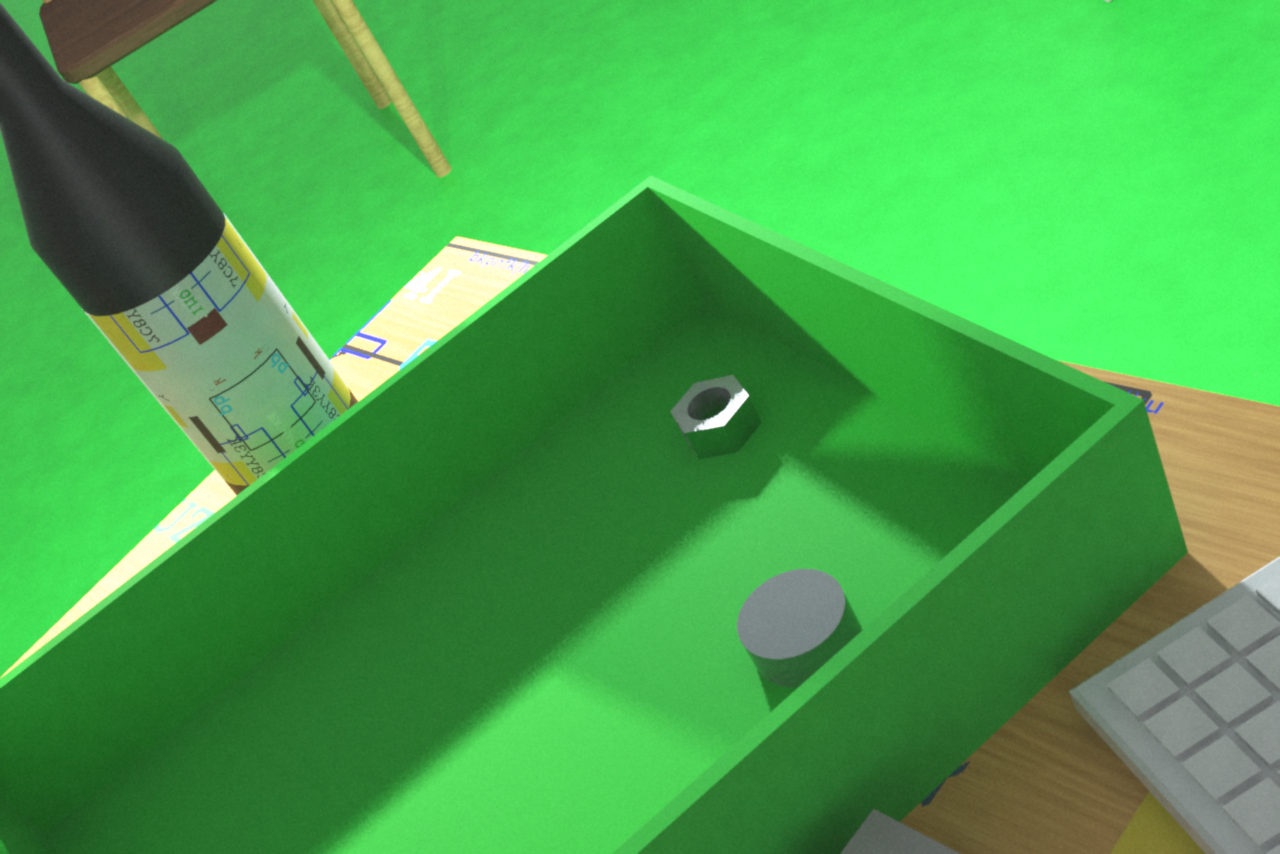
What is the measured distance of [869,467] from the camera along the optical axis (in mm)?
633

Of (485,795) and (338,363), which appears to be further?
(338,363)

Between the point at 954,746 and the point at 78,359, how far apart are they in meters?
2.374

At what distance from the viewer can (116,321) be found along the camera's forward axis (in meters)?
0.683

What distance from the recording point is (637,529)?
665 mm

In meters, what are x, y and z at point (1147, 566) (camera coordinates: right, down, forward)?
(0.173, 0.048, 0.532)

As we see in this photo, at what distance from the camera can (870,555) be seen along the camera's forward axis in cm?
59.8

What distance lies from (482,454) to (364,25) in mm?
1814

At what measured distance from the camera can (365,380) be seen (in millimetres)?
851

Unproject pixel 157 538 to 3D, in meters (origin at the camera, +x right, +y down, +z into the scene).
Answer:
(-0.255, 0.059, 0.822)

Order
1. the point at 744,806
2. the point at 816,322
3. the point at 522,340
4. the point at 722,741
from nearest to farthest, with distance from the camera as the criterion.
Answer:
the point at 744,806
the point at 722,741
the point at 816,322
the point at 522,340

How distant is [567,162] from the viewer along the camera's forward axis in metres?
2.415

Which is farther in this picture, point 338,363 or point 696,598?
point 338,363

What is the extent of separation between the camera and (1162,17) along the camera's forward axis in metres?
2.028

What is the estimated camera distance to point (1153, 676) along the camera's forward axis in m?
0.491

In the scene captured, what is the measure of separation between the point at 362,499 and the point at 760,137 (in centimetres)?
161.7

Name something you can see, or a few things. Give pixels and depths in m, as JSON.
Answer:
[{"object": "cap", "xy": [795, 625], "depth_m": 0.564}]

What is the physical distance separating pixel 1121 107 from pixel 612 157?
777mm
